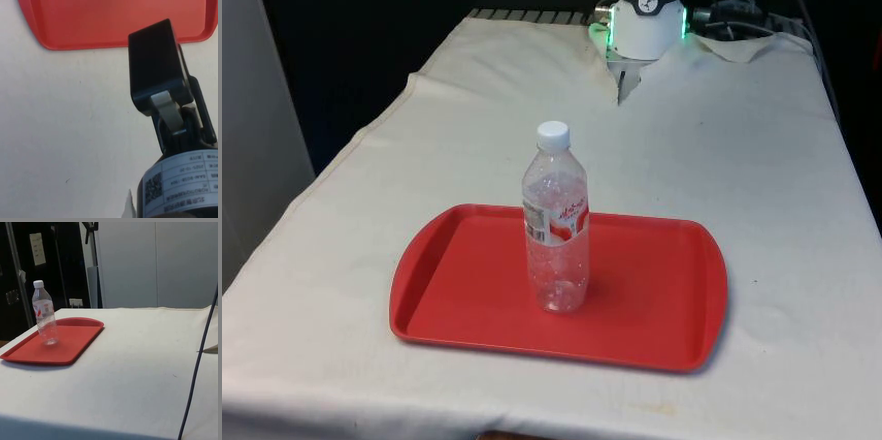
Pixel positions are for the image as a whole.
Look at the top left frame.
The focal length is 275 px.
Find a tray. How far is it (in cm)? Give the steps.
Position in the image: (113, 22)
Endpoints: (28, 25), (216, 25)
Size in the image = 216 − 28 = 188 px
Physical size ≈ 36.5 cm
Distance = focal length × physical size ÷ size in the image = 275 × 36.5 ÷ 188 = 53.4 cm
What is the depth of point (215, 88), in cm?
64.0
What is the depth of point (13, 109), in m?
0.579
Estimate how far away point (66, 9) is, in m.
0.524
